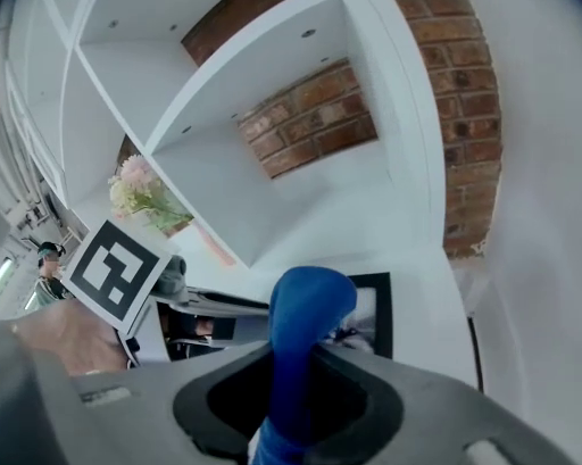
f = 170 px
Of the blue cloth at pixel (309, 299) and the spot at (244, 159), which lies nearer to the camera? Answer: the blue cloth at pixel (309, 299)
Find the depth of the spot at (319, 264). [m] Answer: about 0.226 m
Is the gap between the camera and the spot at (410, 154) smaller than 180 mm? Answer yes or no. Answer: yes
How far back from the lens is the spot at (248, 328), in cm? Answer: about 12.9 cm
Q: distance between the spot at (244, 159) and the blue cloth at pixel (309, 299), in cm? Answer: about 33.5 cm
